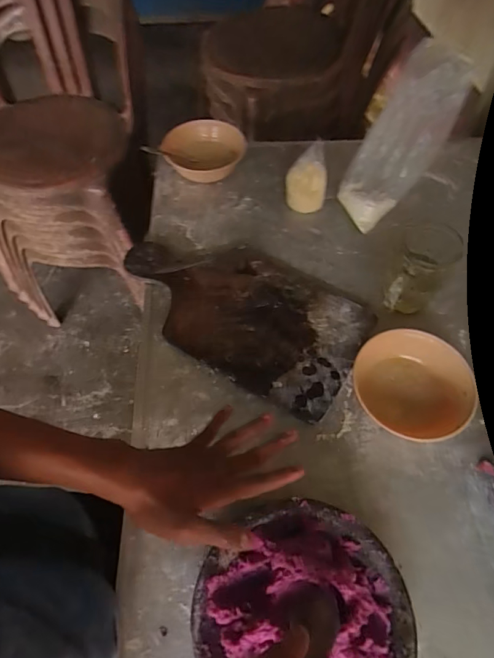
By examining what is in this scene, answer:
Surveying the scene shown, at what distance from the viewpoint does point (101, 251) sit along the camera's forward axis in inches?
44.31

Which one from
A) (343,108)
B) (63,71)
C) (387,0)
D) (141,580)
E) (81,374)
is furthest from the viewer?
(81,374)

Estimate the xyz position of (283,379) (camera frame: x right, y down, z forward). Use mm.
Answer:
(48, 67, 563)

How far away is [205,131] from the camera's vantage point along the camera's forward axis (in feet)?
2.63

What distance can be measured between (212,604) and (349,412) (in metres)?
0.27

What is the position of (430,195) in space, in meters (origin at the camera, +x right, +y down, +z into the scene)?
(0.323, -0.235, 0.748)

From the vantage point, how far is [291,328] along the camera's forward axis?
0.60 meters

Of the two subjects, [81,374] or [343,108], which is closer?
[343,108]

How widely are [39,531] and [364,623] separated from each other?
1.028 ft

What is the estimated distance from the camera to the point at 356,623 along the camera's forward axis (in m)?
0.39

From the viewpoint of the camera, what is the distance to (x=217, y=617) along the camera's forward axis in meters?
0.40

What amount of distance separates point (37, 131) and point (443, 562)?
1159mm

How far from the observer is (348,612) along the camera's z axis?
39.7cm

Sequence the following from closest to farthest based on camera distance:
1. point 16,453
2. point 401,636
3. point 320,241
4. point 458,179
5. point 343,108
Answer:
1. point 16,453
2. point 401,636
3. point 320,241
4. point 458,179
5. point 343,108

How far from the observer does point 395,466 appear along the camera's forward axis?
51.2cm

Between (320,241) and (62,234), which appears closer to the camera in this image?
(320,241)

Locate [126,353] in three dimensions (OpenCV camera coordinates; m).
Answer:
(-0.408, 0.082, 1.441)

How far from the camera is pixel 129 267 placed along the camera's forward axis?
2.146 ft

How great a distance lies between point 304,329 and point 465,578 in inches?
13.27

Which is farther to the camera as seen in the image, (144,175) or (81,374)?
(81,374)

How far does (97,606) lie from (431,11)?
148.4cm

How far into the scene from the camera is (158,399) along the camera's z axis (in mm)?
568

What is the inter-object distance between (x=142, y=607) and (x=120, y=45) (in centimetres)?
119.9
